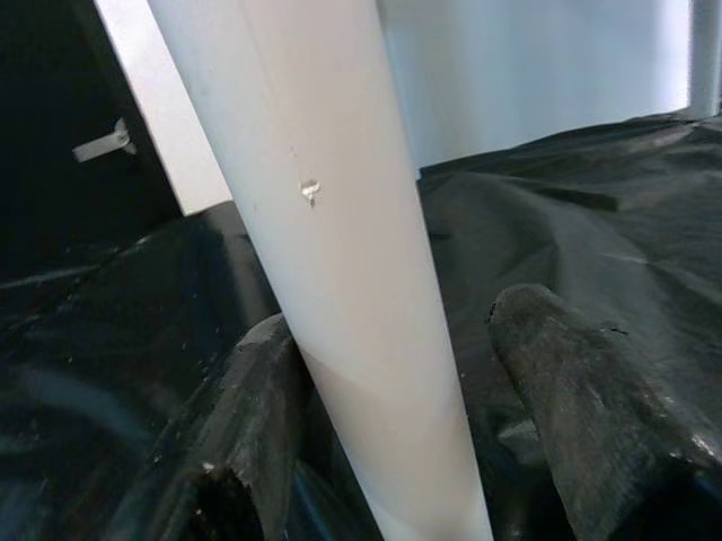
Prompt: How far away does the spot at pixel (x=270, y=354) sit from the point where this was shot? Tell me briefly.
Response: The depth is 79 mm.

Prompt: What's the camera's distance to the spot at pixel (x=327, y=285)? Tell me briefly.
Response: It's about 69 mm away.

Prompt: What's the depth to the spot at pixel (x=584, y=392)? Tell me briefly.
Response: The depth is 68 mm.

